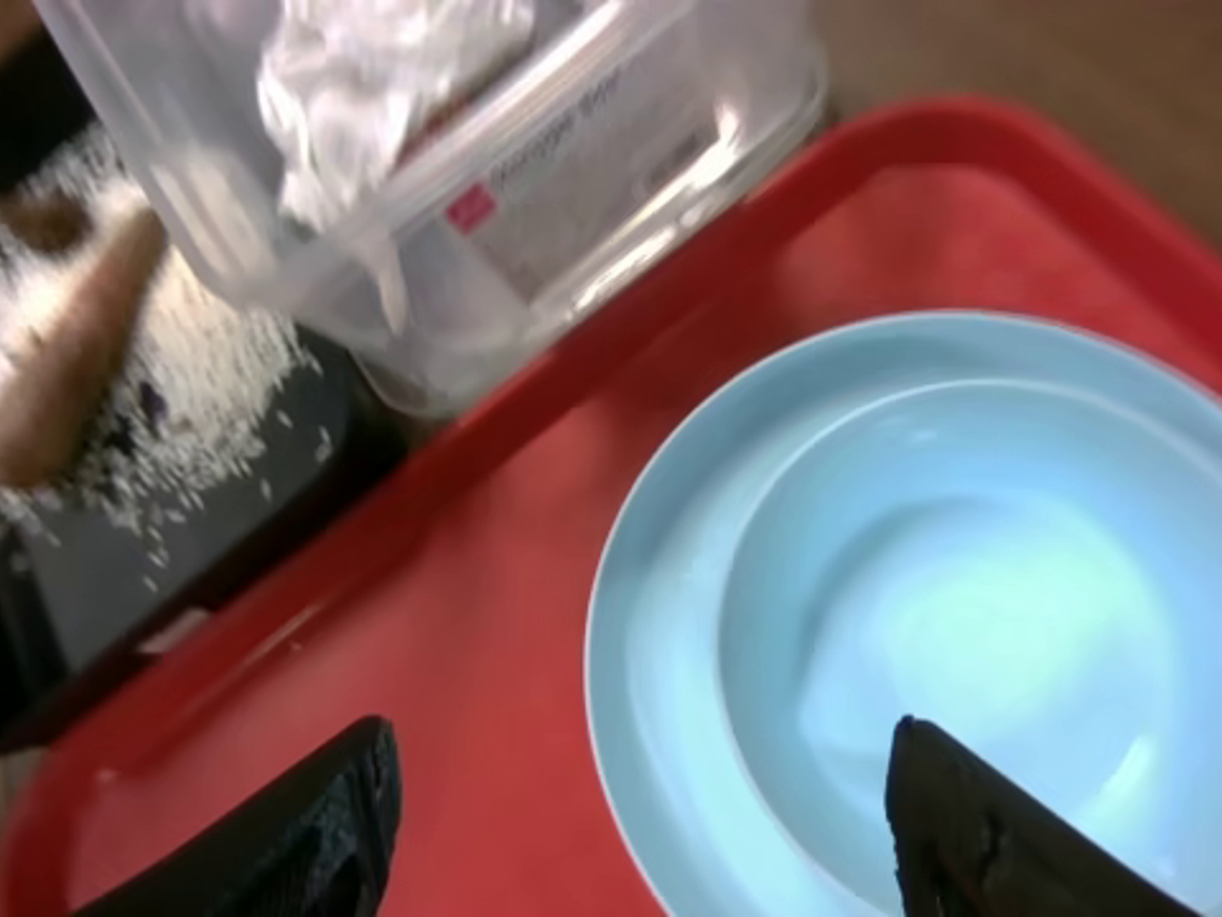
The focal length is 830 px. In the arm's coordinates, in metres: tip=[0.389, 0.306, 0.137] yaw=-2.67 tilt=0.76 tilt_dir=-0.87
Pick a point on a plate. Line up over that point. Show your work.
Plate: at (653, 666)
Where the gripper would land: (752, 737)
Error right in the picture ≈ -0.029 m
Error up in the picture ≈ 0.018 m
Picture right, in the arm's axes = (cos(yaw), sin(yaw)) = (cos(-2.67), sin(-2.67)) = (-0.891, -0.454)
Picture up, in the arm's axes = (-sin(yaw), cos(yaw)) = (0.454, -0.891)
Move = error right × picture right + error up × picture up = -0.029 × (-0.891, -0.454) + 0.018 × (0.454, -0.891) = (0.034, -0.003) m
Target = tip + move = (0.389, 0.306) + (0.034, -0.003) = (0.423, 0.303) m
Length of the move = √(0.034² + (-0.003)²) = 0.034 m
Lined up already (within 0.02 m)? 0.034 ≥ 0.02, so no
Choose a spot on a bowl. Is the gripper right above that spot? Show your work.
Bowl: at (1034, 612)
Where the gripper would land: (752, 737)
Error right in the picture ≈ 0.074 m
Error up in the picture ≈ 0.031 m
Picture right, in the arm's axes = (cos(yaw), sin(yaw)) = (cos(-2.67), sin(-2.67)) = (-0.891, -0.454)
Picture up, in the arm's axes = (-sin(yaw), cos(yaw)) = (0.454, -0.891)
Move = error right × picture right + error up × picture up = 0.074 × (-0.891, -0.454) + 0.031 × (0.454, -0.891) = (-0.052, -0.061) m
Target = tip + move = (0.389, 0.306) + (-0.052, -0.061) = (0.337, 0.245) m
Length of the move = √((-0.052)² + (-0.061)²) = 0.080 m
Lined up (within 0.02 m)? 0.080 ≥ 0.02, so no
